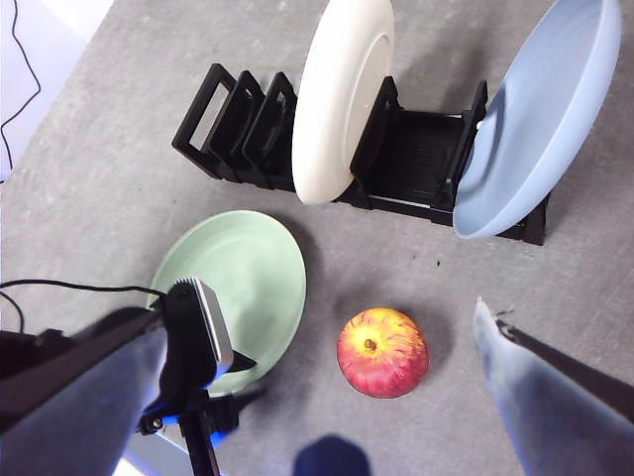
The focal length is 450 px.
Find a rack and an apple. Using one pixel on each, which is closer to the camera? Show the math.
Rack: at (416, 159), depth ≈ 46.7 cm
Apple: at (383, 352), depth ≈ 34.6 cm
Depths: 34.6 < 46.7
Closer: apple
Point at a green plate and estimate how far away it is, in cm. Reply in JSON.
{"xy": [238, 273], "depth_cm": 51.1}
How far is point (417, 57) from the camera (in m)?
0.53
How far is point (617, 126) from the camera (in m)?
0.40
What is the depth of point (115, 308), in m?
0.57
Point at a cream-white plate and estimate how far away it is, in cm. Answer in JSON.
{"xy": [342, 94], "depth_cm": 32.5}
